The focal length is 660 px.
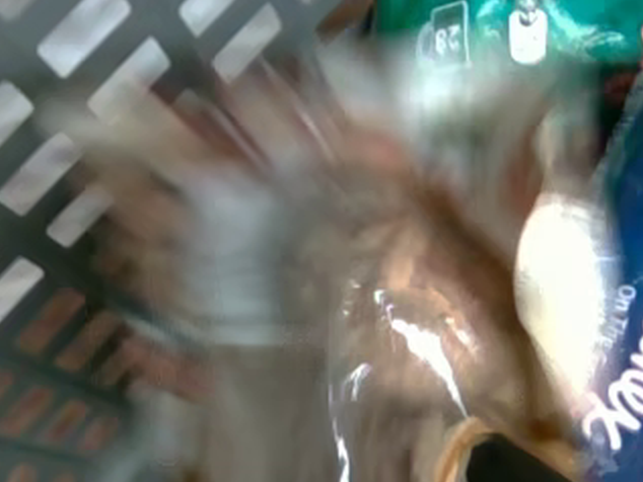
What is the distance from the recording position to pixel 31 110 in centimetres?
16.1

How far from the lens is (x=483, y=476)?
0.09 m

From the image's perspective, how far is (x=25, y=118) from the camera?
0.530 feet

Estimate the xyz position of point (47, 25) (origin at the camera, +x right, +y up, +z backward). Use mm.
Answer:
(-67, 53, -152)

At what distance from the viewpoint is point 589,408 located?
5.74 inches

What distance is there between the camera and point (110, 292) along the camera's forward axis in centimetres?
21.4

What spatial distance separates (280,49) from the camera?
0.680 ft

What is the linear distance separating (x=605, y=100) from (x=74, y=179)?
0.14m

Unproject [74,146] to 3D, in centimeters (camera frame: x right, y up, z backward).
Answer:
(-6.9, 2.6, -17.6)

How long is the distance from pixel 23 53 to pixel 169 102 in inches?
1.85

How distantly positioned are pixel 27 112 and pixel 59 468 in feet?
0.49

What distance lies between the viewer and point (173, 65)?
18.4cm

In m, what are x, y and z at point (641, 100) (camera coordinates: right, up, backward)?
(0.071, 0.032, -0.160)

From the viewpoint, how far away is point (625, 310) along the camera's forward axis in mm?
147

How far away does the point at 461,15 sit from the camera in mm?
171
